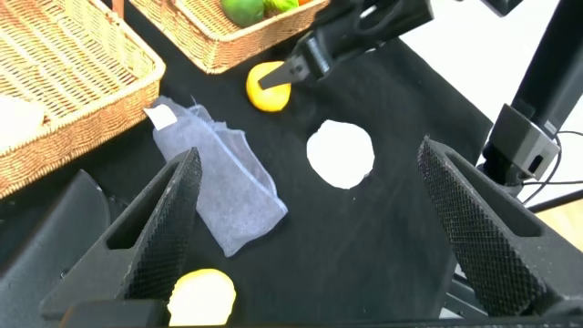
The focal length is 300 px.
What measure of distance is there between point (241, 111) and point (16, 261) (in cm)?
29.7

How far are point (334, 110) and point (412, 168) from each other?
173 millimetres

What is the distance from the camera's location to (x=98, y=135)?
1.048 feet

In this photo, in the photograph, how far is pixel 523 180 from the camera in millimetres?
507

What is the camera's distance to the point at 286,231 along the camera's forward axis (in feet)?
1.206

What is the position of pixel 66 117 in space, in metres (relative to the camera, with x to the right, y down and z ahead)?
(-0.202, -0.042, 0.269)

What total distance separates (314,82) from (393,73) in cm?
23.2

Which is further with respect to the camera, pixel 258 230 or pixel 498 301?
pixel 258 230

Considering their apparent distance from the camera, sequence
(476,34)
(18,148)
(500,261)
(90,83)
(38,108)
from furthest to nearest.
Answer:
(476,34), (90,83), (38,108), (18,148), (500,261)

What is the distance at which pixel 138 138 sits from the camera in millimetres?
353

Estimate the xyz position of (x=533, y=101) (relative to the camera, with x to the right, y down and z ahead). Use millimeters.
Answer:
(355, -88, 417)

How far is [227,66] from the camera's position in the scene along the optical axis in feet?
1.523

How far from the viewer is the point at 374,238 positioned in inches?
16.45

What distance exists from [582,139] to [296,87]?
66.0 cm

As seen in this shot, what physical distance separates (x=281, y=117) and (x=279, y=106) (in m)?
0.023

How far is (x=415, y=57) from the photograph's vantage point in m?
0.735

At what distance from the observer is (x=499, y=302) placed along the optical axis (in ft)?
0.260

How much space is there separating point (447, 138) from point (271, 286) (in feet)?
1.622

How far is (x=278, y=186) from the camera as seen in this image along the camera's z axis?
0.397 meters

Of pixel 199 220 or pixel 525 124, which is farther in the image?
pixel 525 124

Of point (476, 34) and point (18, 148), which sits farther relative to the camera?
point (476, 34)

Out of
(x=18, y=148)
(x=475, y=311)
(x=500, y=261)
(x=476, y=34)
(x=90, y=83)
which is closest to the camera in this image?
(x=500, y=261)

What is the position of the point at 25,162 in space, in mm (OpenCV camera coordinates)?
(-236, 0, 264)
